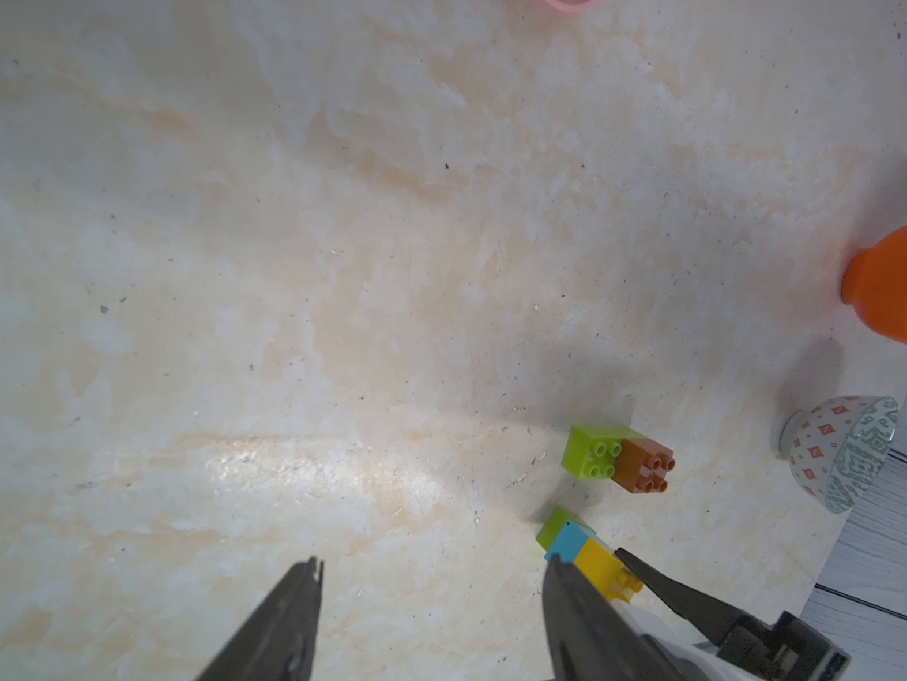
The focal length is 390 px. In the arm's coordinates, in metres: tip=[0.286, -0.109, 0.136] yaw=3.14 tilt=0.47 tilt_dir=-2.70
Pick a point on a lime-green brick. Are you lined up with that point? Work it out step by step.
Lime-green brick: pixel (554, 526)
Where the gripper would land: (322, 393)
Offset right in the picture: about 0.161 m
Offset up in the picture: about -0.124 m
Picture right, in the arm's axes = (cos(yaw), sin(yaw)) = (cos(3.14), sin(3.14)) = (-1.000, 0.002)
Picture up, in the arm's axes = (-sin(yaw), cos(yaw)) = (-0.002, -1.000)
Move = offset right * picture right + offset up * picture up = 0.161 * (-1.000, 0.002) + (-0.124) * (-0.002, -1.000) = (-0.161, 0.124) m
Target = tip + move = (0.286, -0.109) + (-0.161, 0.124) = (0.125, 0.015) m
Length of the move = sqrt((-0.161)^2 + 0.124^2) = 0.203 m
Lined up (within 0.02 m)? 0.203 >= 0.02, so no
